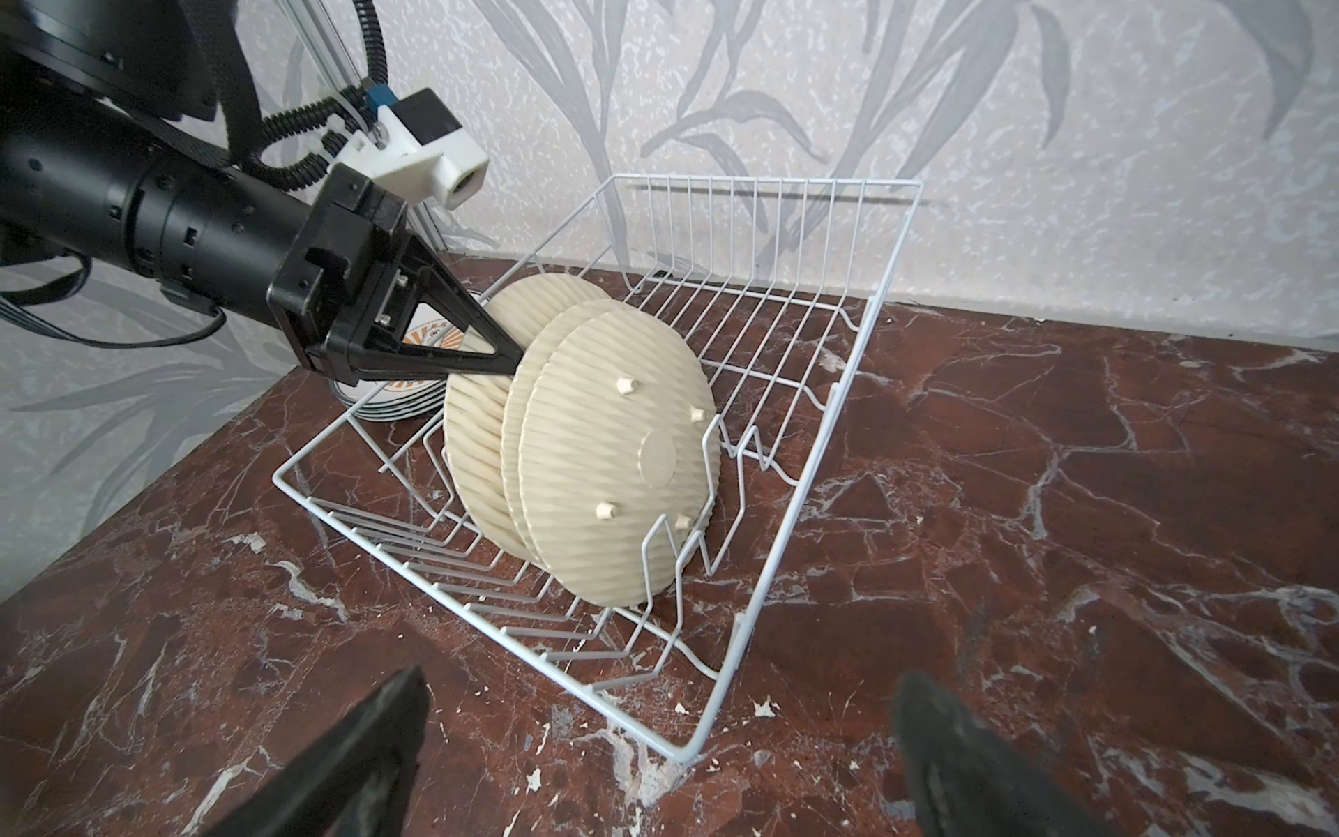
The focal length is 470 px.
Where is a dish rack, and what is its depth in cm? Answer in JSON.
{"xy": [760, 263], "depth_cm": 58.1}
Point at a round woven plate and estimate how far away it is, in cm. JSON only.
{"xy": [579, 315], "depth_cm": 29.3}
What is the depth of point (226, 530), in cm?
47.0
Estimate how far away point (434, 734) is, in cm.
31.0
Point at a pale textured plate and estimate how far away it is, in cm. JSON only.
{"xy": [611, 446], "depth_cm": 27.7}
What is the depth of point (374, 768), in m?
0.08
